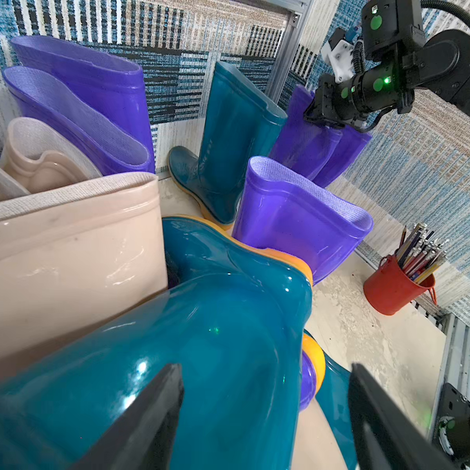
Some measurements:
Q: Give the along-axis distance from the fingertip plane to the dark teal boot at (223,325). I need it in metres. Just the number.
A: 0.084
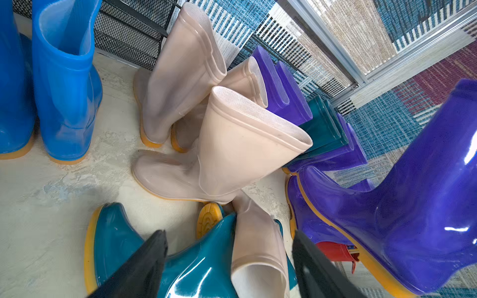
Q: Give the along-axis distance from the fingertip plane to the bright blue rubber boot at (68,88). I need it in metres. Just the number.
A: 0.097
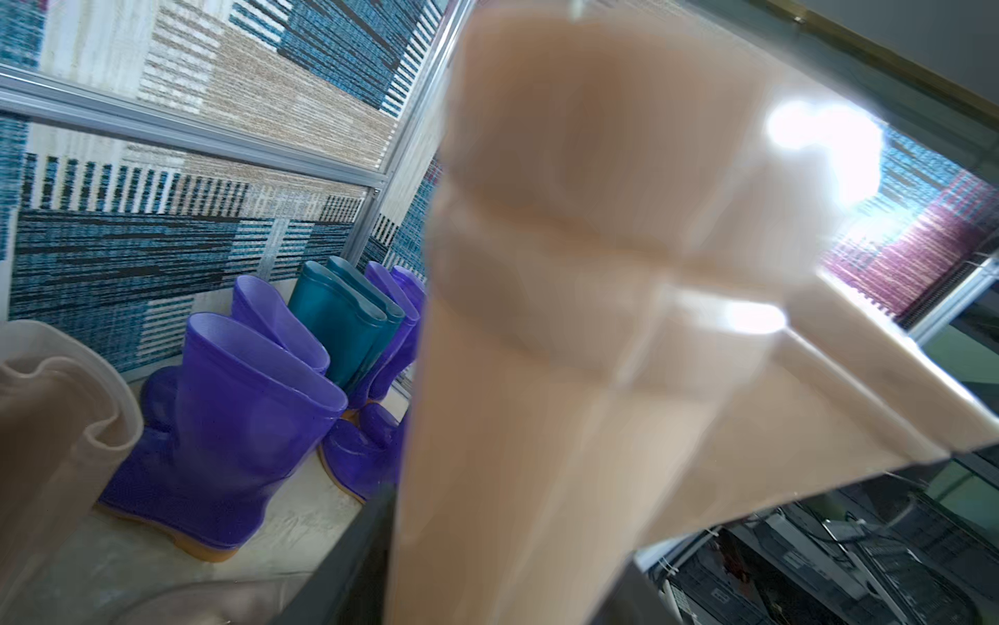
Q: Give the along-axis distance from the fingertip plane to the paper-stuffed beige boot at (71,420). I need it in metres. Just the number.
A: 0.136
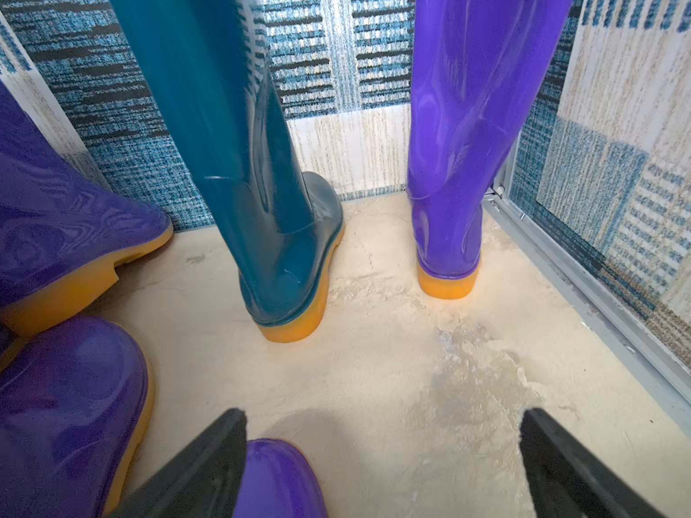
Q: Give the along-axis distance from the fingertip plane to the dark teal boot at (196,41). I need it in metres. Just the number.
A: 0.091
